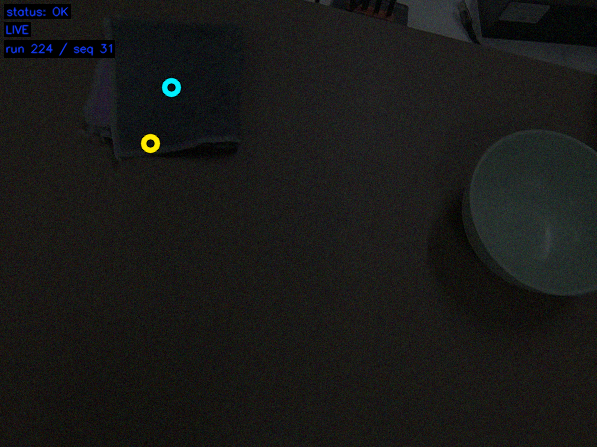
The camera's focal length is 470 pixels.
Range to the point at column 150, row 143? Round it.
Around 39 centimeters.
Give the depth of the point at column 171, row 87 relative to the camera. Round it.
Around 41 centimeters.
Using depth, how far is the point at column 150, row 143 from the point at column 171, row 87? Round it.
My estimate is 5 centimeters.
